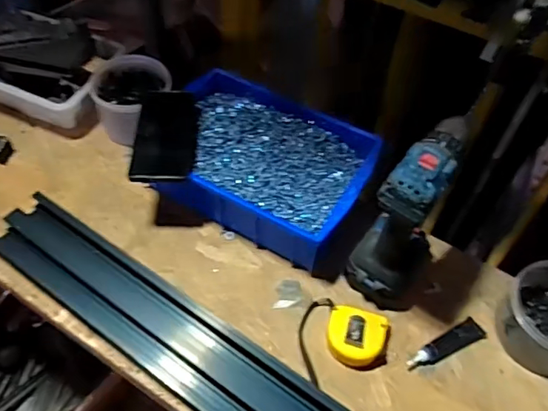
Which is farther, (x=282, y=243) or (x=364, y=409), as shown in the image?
(x=282, y=243)

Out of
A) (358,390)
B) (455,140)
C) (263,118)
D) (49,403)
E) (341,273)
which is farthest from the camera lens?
(49,403)

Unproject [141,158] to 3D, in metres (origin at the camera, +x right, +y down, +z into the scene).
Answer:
(-0.169, -0.061, 0.664)

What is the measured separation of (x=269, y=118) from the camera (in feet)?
2.526

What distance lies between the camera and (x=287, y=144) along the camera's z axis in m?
0.750

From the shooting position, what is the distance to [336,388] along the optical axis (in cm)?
61.0

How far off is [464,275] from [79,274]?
1.634 ft

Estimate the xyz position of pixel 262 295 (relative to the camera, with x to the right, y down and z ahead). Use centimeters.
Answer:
(-1.5, 11.2, 67.3)

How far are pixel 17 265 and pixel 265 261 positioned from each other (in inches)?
12.42

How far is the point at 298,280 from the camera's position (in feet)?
2.249

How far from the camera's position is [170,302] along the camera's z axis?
64.9cm

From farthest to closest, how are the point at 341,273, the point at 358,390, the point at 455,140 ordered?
the point at 341,273 > the point at 358,390 > the point at 455,140

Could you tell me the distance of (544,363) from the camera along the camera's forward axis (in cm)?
62.0

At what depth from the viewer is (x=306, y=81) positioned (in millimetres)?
971

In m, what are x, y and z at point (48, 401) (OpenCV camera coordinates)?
(-0.476, 0.410, 1.136)

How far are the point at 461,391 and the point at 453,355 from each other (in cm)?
4.1

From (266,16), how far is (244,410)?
2.104 feet

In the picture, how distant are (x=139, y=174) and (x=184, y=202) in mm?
103

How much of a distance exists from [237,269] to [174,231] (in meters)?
0.104

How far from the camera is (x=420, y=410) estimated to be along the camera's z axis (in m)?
0.602

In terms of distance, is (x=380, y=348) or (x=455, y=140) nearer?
(x=455, y=140)

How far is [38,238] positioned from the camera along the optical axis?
68.5 cm

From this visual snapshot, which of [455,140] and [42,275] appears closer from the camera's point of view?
[455,140]
